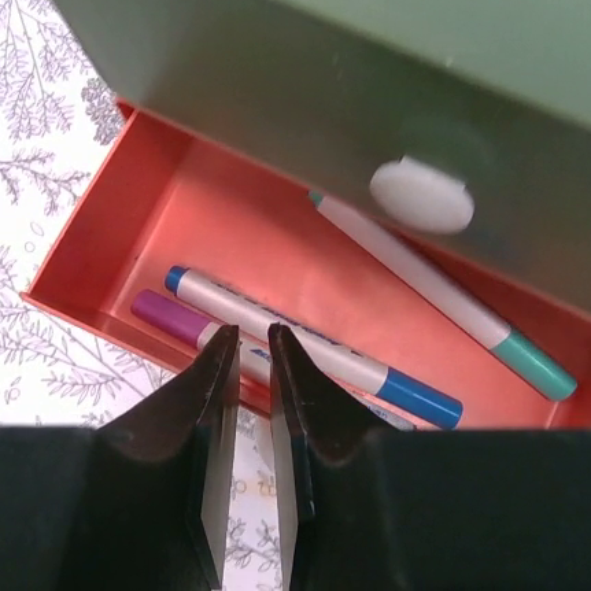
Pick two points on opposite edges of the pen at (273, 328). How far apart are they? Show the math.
Actual size ≈ 12.2 cm
Edge pixels: (166, 276), (458, 419)
Size in the image = √((458 - 166)² + (419 - 276)²) = 325 px
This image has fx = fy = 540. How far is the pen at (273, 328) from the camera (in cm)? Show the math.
Distance from the camera = focal length × actual size / size in the image = 540 × 12.2 / 325 = 20.3 cm
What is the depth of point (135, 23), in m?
0.111
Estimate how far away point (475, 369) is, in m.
0.208
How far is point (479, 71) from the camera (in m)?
0.078
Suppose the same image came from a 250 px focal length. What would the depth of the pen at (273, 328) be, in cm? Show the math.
Distance from the camera = focal length × actual size / size in the image = 250 × 12.2 / 325 = 9.4 cm
